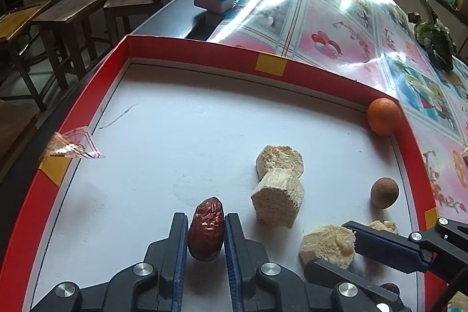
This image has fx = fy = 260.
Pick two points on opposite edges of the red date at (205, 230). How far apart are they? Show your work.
Physical span ≈ 3.1 cm
Opposite edges: (204, 261), (207, 198)
Span in the image = √((207 - 204)² + (261 - 198)²) = 63 px
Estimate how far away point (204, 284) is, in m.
0.12
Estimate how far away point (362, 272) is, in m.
0.13
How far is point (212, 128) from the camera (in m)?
0.18
